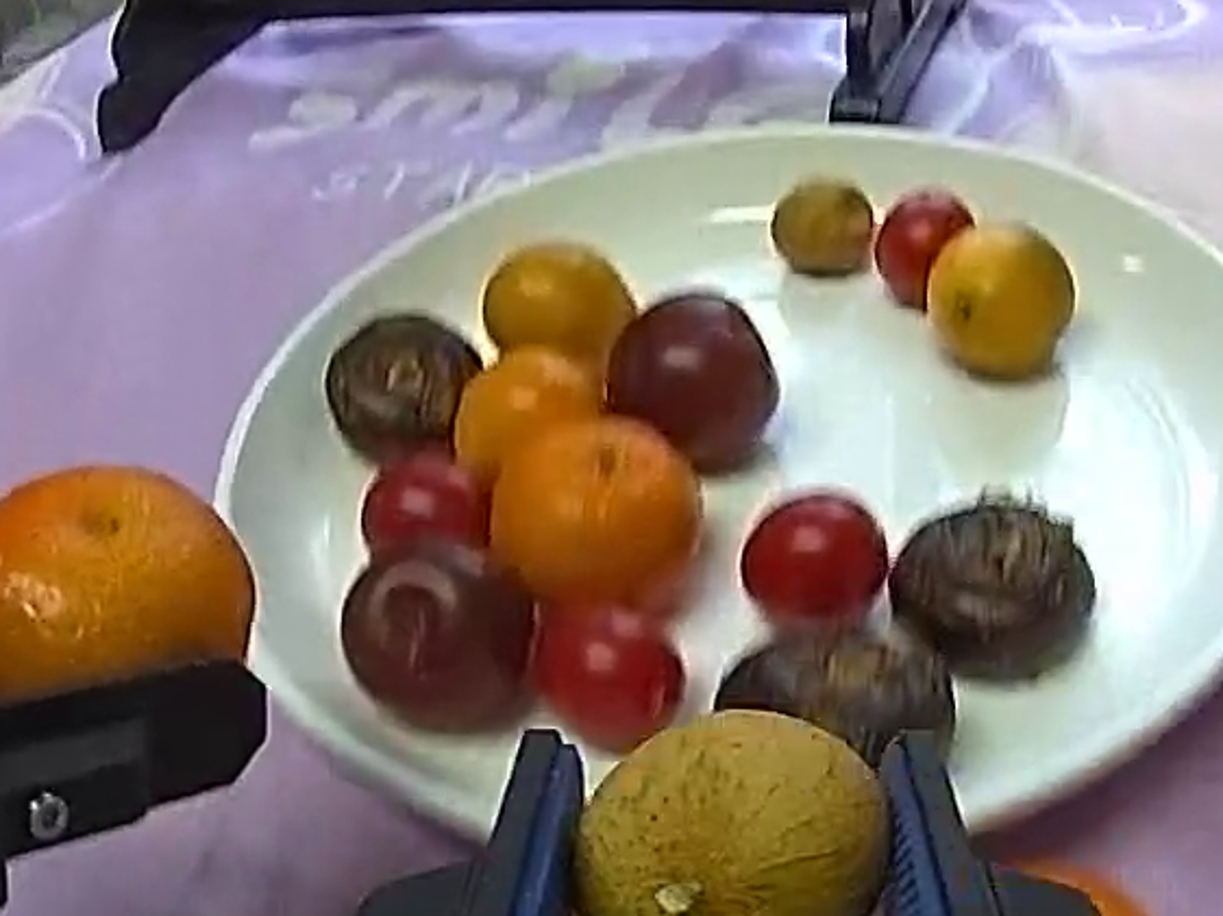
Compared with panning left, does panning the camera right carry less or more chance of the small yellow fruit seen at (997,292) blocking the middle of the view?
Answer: more
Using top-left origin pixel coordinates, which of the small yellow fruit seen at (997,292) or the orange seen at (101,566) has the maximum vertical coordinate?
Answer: the orange
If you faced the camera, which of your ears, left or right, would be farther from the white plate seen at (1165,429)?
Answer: right
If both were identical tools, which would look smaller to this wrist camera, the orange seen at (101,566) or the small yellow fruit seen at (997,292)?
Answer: the small yellow fruit
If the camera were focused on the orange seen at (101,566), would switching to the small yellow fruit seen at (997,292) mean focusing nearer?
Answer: no
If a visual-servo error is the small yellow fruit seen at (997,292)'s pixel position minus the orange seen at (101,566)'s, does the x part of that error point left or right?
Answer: right
